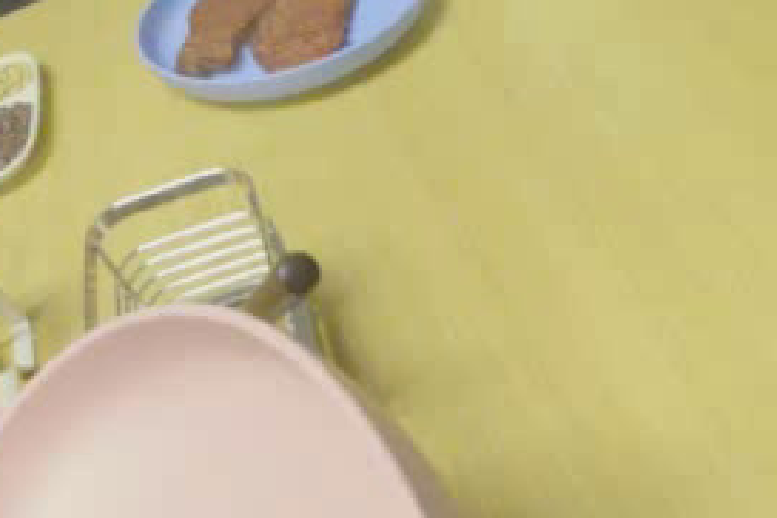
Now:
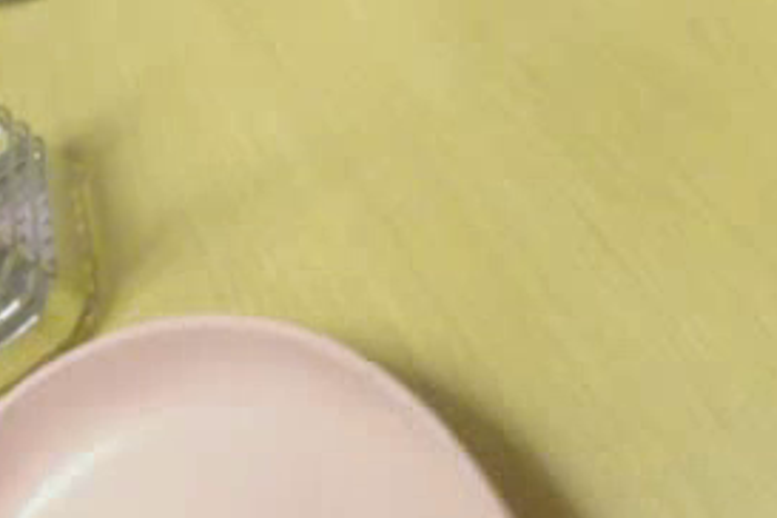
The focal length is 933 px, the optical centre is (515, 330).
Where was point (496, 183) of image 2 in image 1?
[630, 407]
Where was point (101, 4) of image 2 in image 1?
[300, 142]
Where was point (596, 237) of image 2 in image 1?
[689, 459]
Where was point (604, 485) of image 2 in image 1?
out of view
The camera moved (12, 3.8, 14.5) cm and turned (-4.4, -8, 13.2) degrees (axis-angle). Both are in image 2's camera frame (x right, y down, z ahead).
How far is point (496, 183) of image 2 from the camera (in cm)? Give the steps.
Match in image 1: (630, 407)
Lens distortion: too large to triangulate
Estimated depth ≈ 26.8 cm
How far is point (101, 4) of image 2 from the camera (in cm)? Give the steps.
Match in image 1: (300, 142)
Lens distortion: too large to triangulate
Estimated depth ≈ 40.6 cm
